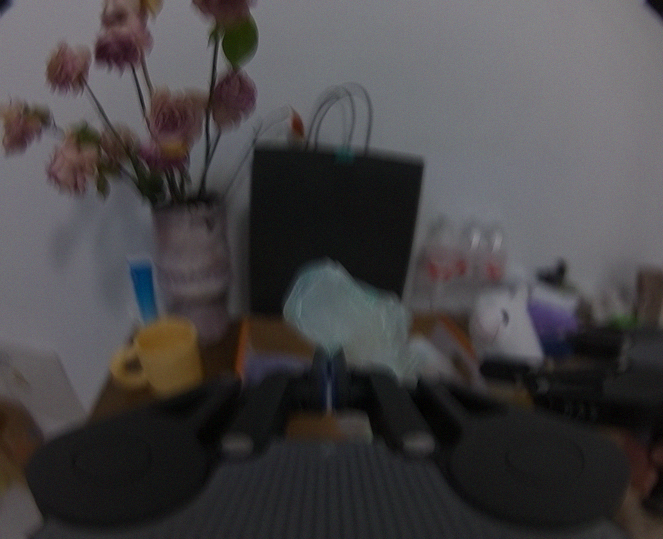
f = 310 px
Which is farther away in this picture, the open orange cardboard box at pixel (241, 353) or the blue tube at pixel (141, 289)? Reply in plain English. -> From the camera's viewpoint, the farther of the open orange cardboard box at pixel (241, 353) and the blue tube at pixel (141, 289) is the blue tube.
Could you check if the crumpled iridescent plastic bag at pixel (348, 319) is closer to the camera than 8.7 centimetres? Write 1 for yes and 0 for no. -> 0
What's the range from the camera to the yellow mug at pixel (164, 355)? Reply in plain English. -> Seen from the camera, the yellow mug at pixel (164, 355) lies at a depth of 35.1 centimetres.
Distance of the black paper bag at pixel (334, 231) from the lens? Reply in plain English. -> Looking through the camera, the black paper bag at pixel (334, 231) is about 45.0 centimetres away.
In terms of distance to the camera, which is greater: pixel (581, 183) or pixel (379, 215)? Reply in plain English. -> When pixel (581, 183) and pixel (379, 215) are compared by camera distance, the farther is pixel (581, 183).
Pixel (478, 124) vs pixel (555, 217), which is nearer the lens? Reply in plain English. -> Between pixel (478, 124) and pixel (555, 217), the one closer to the camera is pixel (478, 124).
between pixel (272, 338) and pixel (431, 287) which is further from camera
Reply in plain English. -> Between pixel (272, 338) and pixel (431, 287), the one lying at greater depth is pixel (431, 287).
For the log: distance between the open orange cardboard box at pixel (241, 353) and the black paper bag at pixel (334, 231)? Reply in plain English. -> The straight-line distance between the open orange cardboard box at pixel (241, 353) and the black paper bag at pixel (334, 231) is 21.4 centimetres.
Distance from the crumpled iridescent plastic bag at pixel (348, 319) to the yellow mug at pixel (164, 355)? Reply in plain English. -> Going straight from the yellow mug at pixel (164, 355) to the crumpled iridescent plastic bag at pixel (348, 319) covers 30.7 centimetres.
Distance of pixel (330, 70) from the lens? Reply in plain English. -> The camera sees pixel (330, 70) at a depth of 44.9 centimetres.
